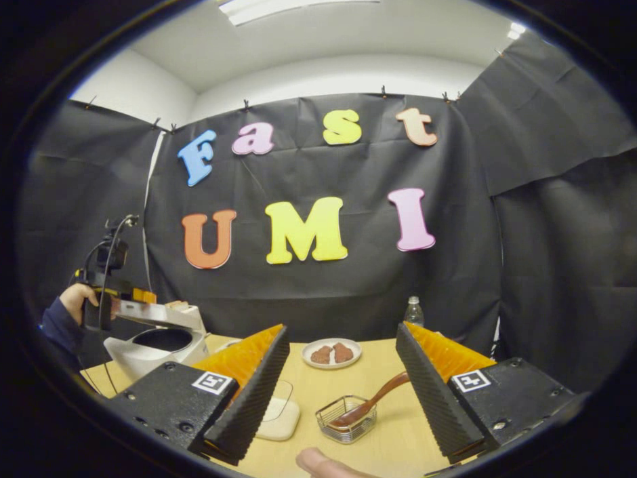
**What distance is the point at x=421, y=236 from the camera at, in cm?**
The depth is 86.7 cm.

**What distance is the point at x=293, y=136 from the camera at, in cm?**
The depth is 103.8 cm.

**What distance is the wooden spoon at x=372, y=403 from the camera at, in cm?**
The depth is 25.9 cm.

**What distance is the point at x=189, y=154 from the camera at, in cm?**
The depth is 103.8 cm.

